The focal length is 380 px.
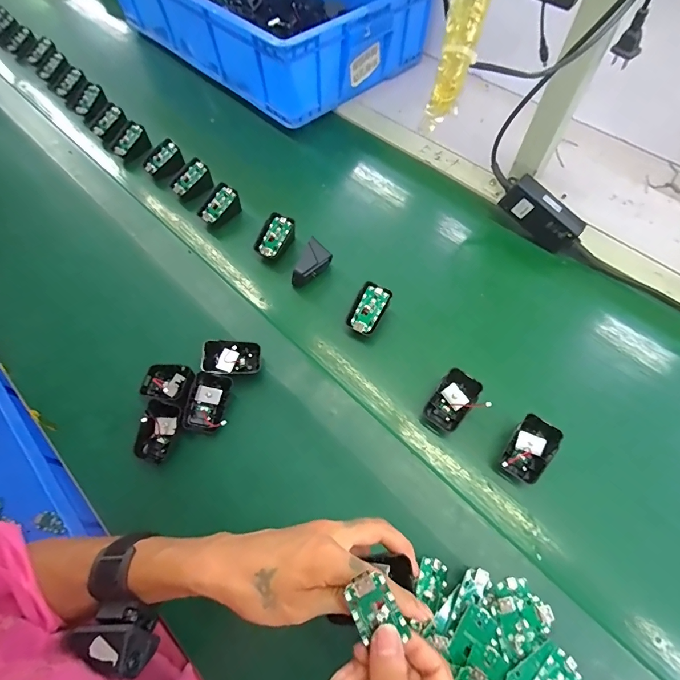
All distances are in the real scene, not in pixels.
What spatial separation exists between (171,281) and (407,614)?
1.882ft

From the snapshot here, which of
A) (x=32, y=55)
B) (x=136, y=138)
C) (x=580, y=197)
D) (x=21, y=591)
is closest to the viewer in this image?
(x=21, y=591)

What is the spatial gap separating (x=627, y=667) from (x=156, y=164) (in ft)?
2.980

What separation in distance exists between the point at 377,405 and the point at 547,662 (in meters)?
0.282

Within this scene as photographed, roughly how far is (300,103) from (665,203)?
2.102 ft

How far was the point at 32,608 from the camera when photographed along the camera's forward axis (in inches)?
11.64

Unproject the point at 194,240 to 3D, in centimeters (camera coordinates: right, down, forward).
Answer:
(-23.6, -16.1, 61.5)

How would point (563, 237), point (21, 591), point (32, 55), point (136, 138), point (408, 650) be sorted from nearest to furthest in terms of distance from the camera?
1. point (408, 650)
2. point (21, 591)
3. point (563, 237)
4. point (136, 138)
5. point (32, 55)

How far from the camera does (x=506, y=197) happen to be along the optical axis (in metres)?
0.560

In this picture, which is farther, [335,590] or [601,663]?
[601,663]

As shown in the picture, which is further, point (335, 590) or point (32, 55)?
point (32, 55)

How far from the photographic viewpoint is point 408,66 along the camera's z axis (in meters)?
0.831

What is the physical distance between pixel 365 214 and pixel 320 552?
0.495m

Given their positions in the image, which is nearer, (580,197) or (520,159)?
(520,159)

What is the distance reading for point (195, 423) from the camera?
0.458 metres

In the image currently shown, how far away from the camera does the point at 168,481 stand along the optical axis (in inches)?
17.97

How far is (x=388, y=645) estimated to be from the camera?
25.2 centimetres

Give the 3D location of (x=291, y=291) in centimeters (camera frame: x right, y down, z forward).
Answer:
(-7.1, -7.1, 56.0)

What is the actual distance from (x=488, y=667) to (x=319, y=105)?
84.6 centimetres

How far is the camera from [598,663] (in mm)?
341

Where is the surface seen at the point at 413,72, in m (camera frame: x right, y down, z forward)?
(0.159, -0.581, 0.826)

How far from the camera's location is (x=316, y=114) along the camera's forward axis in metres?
0.731

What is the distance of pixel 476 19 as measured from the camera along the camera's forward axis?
16.8 cm
